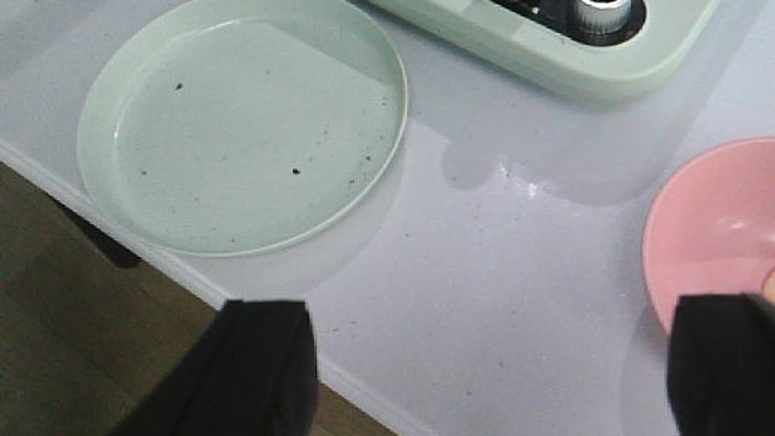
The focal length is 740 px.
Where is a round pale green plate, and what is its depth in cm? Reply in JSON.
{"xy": [245, 118], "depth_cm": 43.8}
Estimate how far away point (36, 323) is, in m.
1.24
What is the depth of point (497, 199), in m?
0.41
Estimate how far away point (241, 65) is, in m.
0.46
